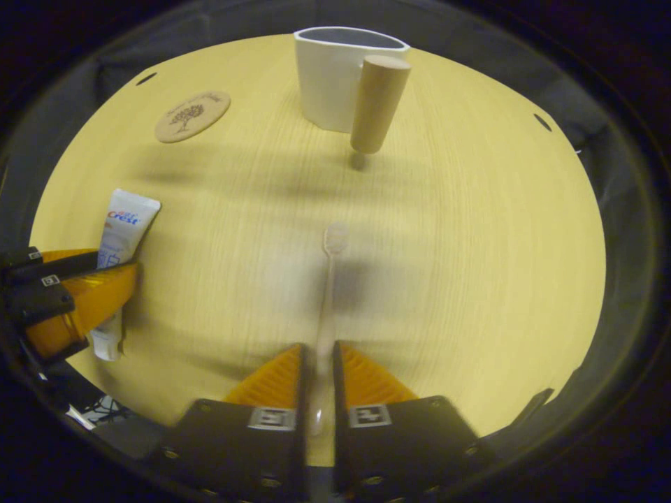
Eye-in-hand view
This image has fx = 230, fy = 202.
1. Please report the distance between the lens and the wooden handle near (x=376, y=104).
~9 centimetres
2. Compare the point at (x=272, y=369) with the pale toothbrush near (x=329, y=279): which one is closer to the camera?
the point at (x=272, y=369)
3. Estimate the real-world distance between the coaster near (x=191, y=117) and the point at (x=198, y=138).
~4 centimetres
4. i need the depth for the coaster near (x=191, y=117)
~15 centimetres
